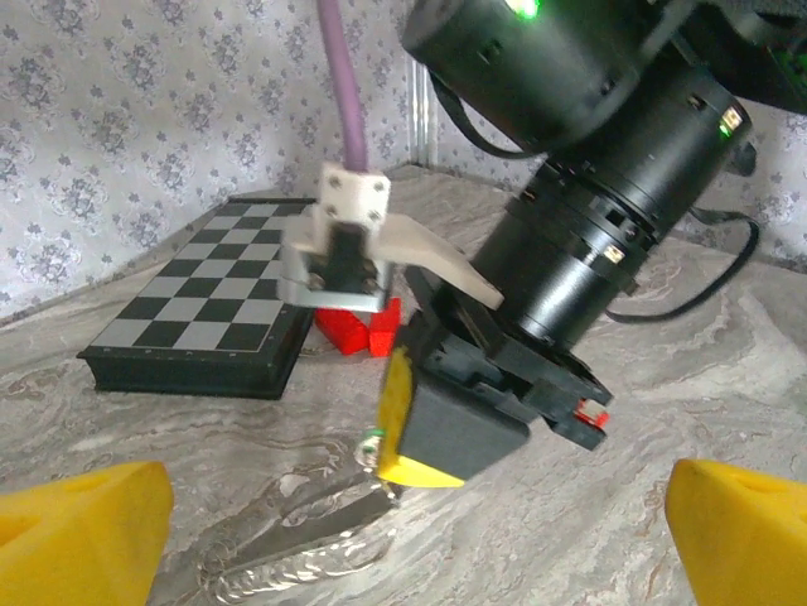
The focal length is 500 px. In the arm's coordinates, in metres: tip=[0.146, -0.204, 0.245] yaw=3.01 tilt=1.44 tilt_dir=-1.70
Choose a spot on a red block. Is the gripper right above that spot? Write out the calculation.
Red block: at (346, 331)
Where the gripper would land: below the image
Error right in the image: about -0.072 m
Error up in the image: about 0.333 m
Image right, in the arm's axes = (cos(yaw), sin(yaw)) = (cos(3.01), sin(3.01)) = (-0.991, 0.131)
Image up, in the arm's axes = (-sin(yaw), cos(yaw)) = (-0.131, -0.991)
Move = error right * image right + error up * image up = -0.072 * (-0.991, 0.131) + 0.333 * (-0.131, -0.991) = (0.028, -0.339) m
New position = tip + move = (0.146, -0.204) + (0.028, -0.339) = (0.174, -0.543) m
Distance to move = sqrt(0.028^2 + (-0.339)^2) = 0.340 m
Lined up (within 0.02 m)? 0.340 >= 0.02, so no
